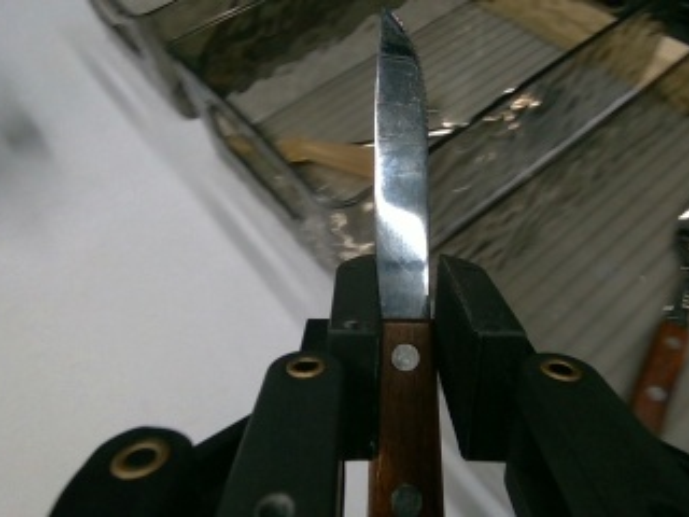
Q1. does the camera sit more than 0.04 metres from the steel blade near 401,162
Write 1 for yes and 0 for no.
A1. 1

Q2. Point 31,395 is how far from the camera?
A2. roughly 0.235 metres

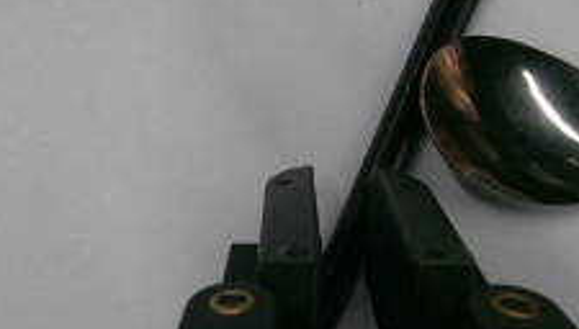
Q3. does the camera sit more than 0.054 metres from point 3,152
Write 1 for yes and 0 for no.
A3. 1

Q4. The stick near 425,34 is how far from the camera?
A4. roughly 0.132 metres

